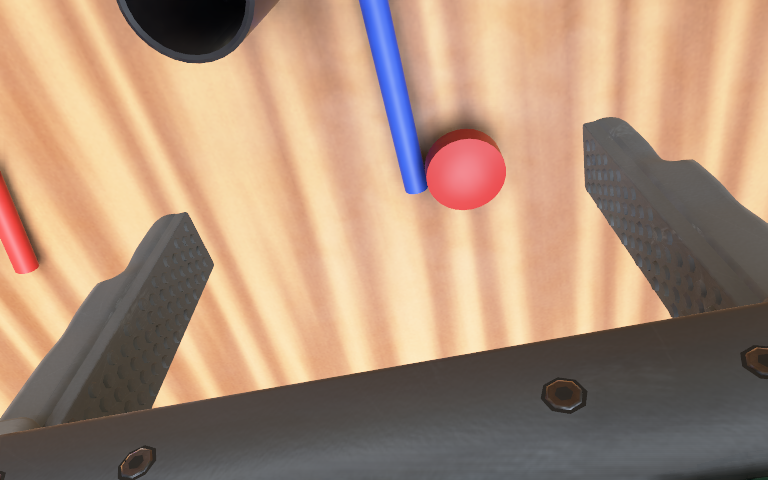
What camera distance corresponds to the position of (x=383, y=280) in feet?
1.20

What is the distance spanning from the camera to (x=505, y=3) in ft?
0.88

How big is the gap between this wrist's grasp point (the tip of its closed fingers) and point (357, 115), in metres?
0.16

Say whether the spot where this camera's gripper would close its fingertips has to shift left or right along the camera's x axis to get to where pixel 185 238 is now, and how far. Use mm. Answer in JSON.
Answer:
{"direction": "left", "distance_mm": 55}

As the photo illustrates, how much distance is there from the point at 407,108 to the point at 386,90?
0.60 inches

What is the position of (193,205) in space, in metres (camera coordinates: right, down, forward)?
(-0.118, -0.021, 0.333)

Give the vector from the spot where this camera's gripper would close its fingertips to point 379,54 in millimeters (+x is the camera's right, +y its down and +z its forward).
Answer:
(-2, -82, 117)

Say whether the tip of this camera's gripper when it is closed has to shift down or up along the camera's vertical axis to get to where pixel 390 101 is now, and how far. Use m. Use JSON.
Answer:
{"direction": "up", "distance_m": 0.061}

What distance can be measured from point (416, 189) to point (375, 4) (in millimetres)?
102

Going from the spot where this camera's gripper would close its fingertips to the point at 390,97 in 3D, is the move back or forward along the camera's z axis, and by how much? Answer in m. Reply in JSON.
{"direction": "forward", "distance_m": 0.129}

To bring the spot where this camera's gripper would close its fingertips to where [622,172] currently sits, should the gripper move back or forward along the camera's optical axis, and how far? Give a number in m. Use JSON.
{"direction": "back", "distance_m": 0.036}

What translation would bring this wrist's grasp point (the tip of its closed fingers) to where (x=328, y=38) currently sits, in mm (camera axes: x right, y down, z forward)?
(-29, -93, 125)

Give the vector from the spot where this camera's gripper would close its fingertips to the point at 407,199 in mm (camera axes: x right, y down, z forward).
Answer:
(15, -13, 178)

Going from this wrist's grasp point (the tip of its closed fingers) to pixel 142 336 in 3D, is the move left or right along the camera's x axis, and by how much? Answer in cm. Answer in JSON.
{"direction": "left", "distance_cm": 5.4}

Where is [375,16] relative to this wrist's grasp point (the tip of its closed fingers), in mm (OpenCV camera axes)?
(-4, -96, 106)

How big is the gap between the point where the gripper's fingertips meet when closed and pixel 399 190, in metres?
0.18

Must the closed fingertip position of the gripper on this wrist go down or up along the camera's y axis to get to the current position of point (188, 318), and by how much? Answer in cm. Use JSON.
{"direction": "down", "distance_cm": 3.2}

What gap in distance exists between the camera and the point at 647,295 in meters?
0.37

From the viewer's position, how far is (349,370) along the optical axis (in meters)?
0.41
